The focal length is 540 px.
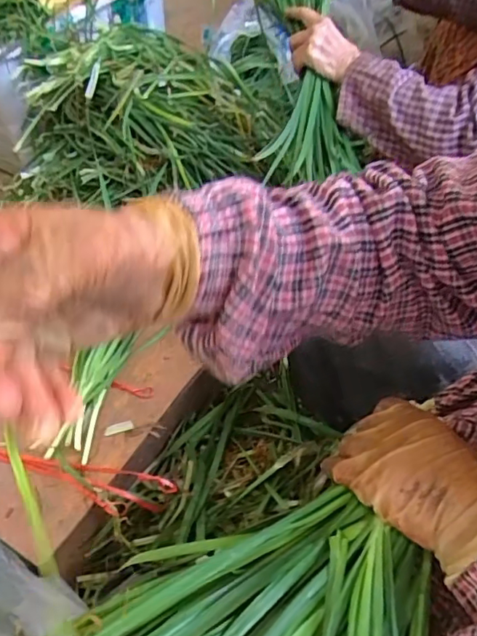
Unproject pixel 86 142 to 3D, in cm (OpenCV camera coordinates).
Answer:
(-28.9, -33.0, 105.9)

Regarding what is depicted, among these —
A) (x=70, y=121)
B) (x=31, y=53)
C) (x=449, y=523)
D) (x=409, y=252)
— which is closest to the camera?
(x=449, y=523)

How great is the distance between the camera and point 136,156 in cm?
98.9

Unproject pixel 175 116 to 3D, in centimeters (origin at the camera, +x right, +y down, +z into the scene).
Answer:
(-11.1, -35.2, 98.3)

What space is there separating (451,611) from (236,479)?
34.6 centimetres

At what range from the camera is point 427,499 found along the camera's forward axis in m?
0.353

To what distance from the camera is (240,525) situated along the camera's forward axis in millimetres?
676

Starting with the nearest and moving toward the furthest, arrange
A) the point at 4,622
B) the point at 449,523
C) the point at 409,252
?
1. the point at 449,523
2. the point at 409,252
3. the point at 4,622

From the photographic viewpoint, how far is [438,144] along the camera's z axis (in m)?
0.749

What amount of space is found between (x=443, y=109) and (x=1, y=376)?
2.321 feet

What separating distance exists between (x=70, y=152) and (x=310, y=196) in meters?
0.829

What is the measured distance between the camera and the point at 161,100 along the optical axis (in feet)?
3.204

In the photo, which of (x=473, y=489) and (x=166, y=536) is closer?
(x=473, y=489)

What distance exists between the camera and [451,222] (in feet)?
1.203

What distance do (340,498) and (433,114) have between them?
56.8cm

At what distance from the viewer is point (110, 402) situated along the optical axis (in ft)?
2.290

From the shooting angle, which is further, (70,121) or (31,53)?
(31,53)

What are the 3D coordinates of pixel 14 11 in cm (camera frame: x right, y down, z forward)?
(-46.5, -63.2, 117.3)

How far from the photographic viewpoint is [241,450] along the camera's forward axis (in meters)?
0.744

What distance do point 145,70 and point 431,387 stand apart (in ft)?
2.519

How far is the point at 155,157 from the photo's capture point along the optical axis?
0.991 m

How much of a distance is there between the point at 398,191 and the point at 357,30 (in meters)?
1.339

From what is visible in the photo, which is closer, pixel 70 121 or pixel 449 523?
pixel 449 523
